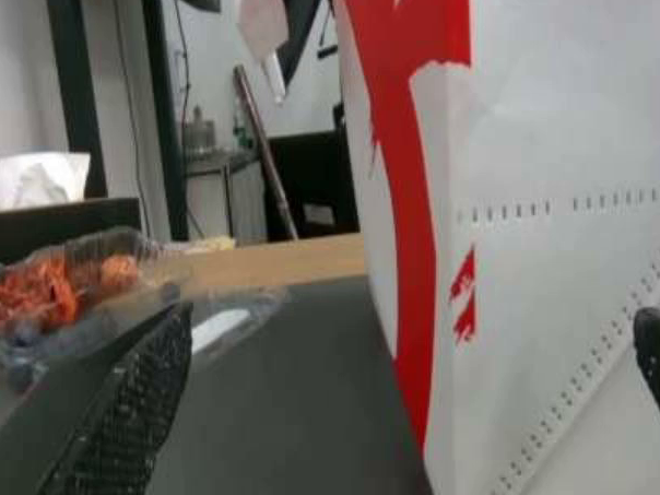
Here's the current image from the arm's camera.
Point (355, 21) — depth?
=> Roughly 0.254 meters
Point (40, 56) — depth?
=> Roughly 0.973 meters
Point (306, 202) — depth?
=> Roughly 2.792 meters
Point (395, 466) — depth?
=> Roughly 0.242 meters
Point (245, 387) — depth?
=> Roughly 0.351 meters
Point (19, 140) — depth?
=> Roughly 0.901 meters
